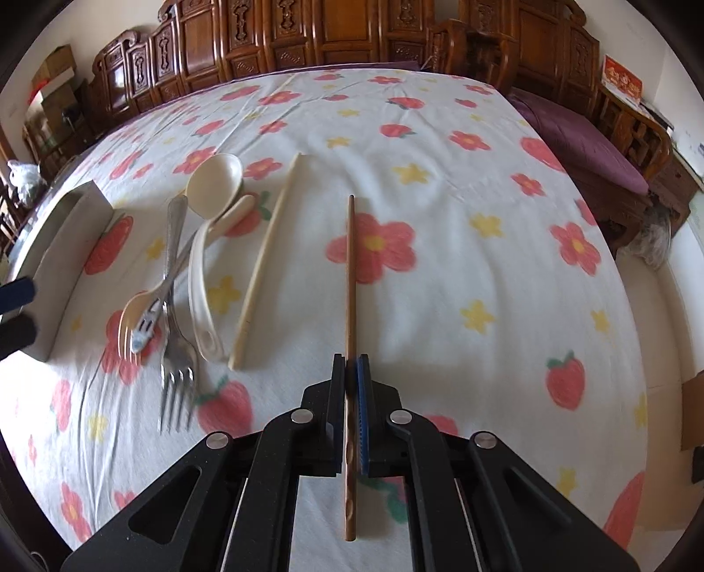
| pixel 308,357/pixel 345,73 farther from lens | Pixel 345,73. |
| pixel 549,156 distance from lens | 230 mm. |
| pixel 166,153 z-depth | 275 mm. |
| viewer distance to pixel 360,188 | 194 mm. |
| front-most of pixel 420,442, pixel 534,391 | Pixel 420,442. |
